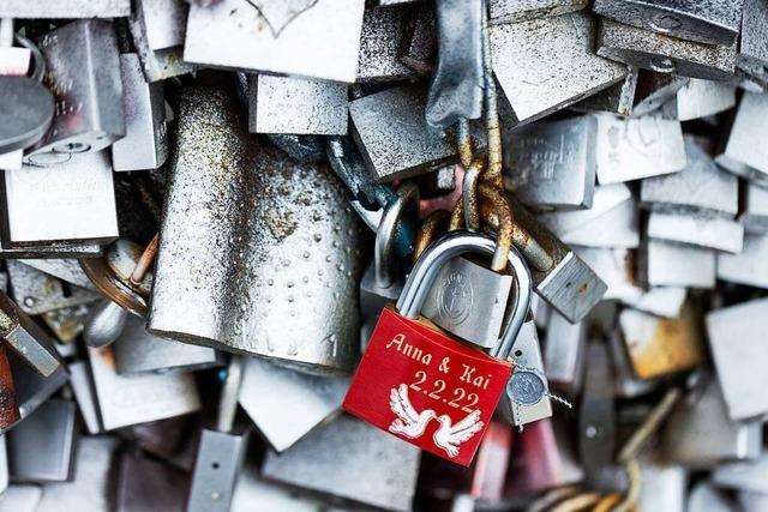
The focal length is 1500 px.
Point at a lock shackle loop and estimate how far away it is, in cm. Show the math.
Position in the image: (451, 252)
Endpoints: (417, 263), (529, 303)
Size in pixels = sqrt((529 - 417)**2 + (303 - 263)**2) = 119 px
Real size ~ 3.5 cm
Depth = focal length * real size / size in pixels = 1500 * 3.5 / 119 = 44.1 cm
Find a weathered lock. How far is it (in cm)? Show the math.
Position in the image: (253, 246)
Endpoints: (184, 92), (313, 371)
Size in pixels = sqrt((313 - 184)**2 + (371 - 92)**2) = 307 px
Real size ~ 9.5 cm
Depth = focal length * real size / size in pixels = 1500 * 9.5 / 307 = 46.4 cm
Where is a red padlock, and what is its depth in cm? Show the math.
Position in the image: (435, 363)
Endpoints: (411, 443), (478, 234)
Size in pixels = sqrt((478 - 411)**2 + (443 - 234)**2) = 219 px
Real size ~ 6.5 cm
Depth = focal length * real size / size in pixels = 1500 * 6.5 / 219 = 44.5 cm
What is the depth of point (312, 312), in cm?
47.0
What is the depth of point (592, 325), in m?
0.555
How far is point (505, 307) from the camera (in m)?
0.435
